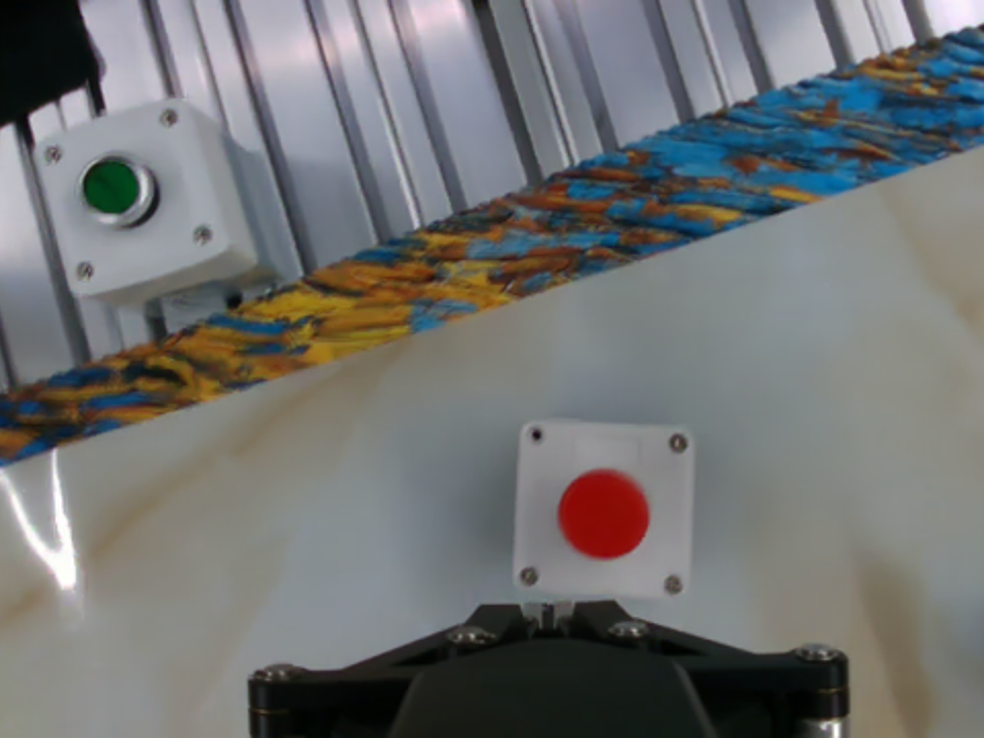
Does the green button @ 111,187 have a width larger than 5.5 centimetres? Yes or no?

No.

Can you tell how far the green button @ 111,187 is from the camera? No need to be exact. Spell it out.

Thirty-eight centimetres.

